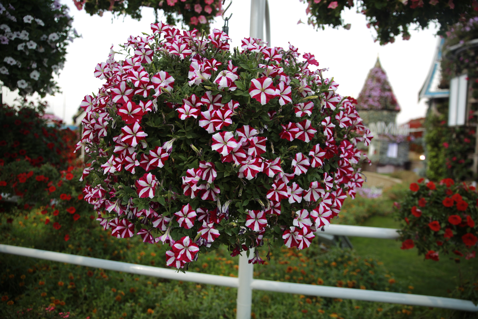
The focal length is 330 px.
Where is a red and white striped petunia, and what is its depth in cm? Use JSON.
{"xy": [262, 90], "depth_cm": 76.7}
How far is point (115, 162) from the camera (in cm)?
84.2
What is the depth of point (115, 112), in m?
0.86
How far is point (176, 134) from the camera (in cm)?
84.6
